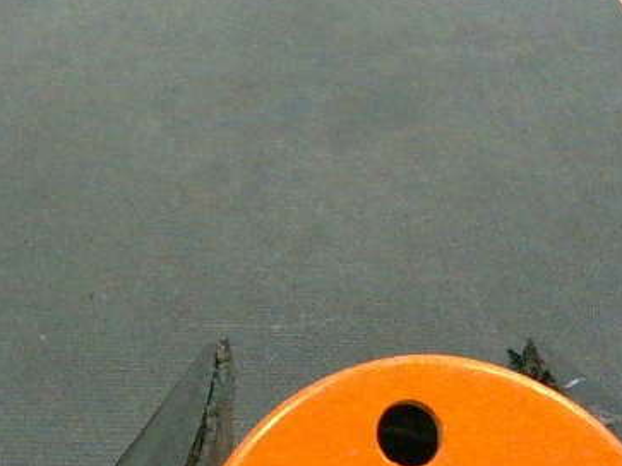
* **estimated depth of the spot at pixel [165, 331]:** 30.3 centimeters
* **the spot at pixel [165, 331]–the spot at pixel [48, 362] distance:** 5.1 centimeters
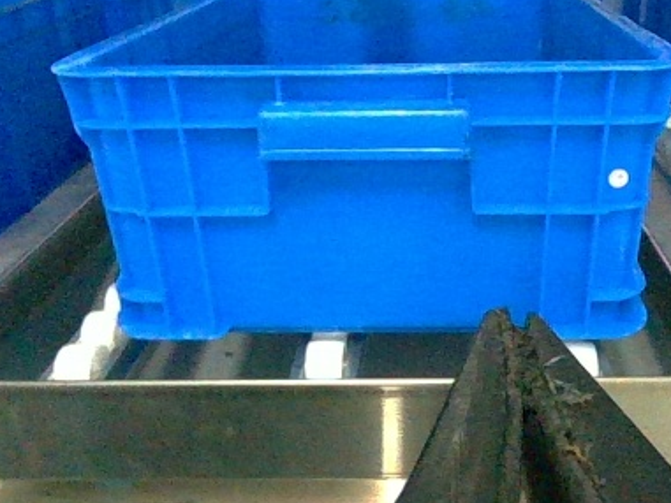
* **estimated depth of the spot at pixel [250, 218]:** 37.8 centimeters
* **the spot at pixel [150, 167]–the spot at pixel [259, 299] distance:** 9.3 centimeters
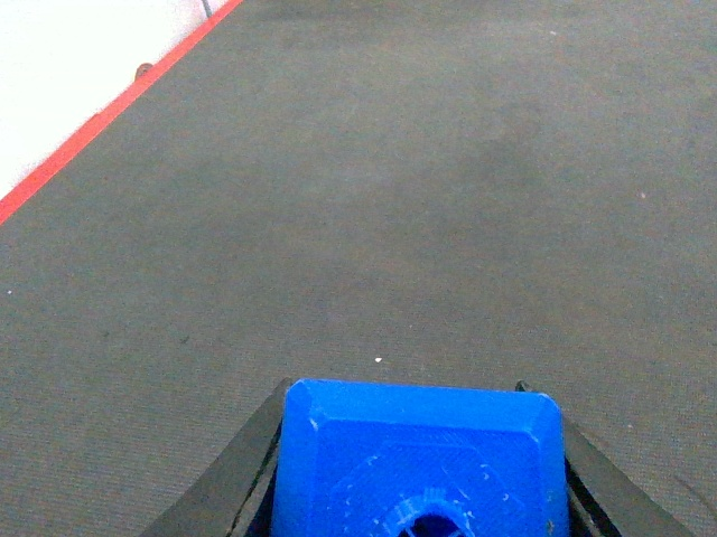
* **estimated depth of the spot at pixel [307, 169]:** 48.7 centimeters
* **the spot at pixel [48, 231]–the spot at pixel [371, 246] distance:** 34.3 centimeters
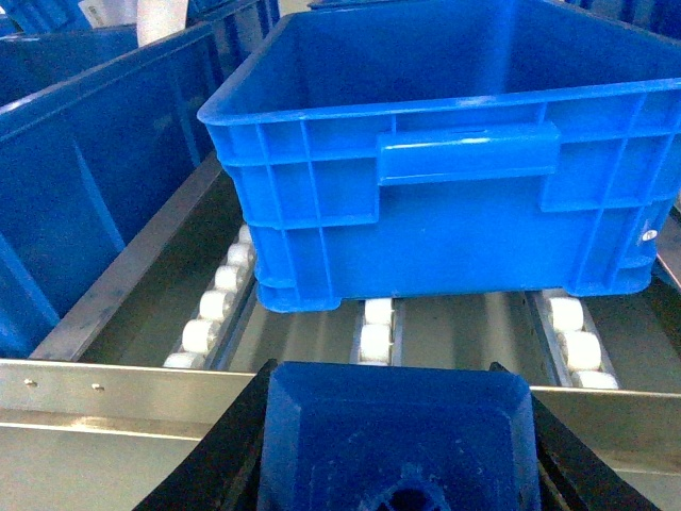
* **estimated depth of the spot at pixel [564, 183]:** 26.6 centimeters
* **the spot at pixel [460, 242]–the spot at pixel [321, 228] distance:** 9.7 centimeters
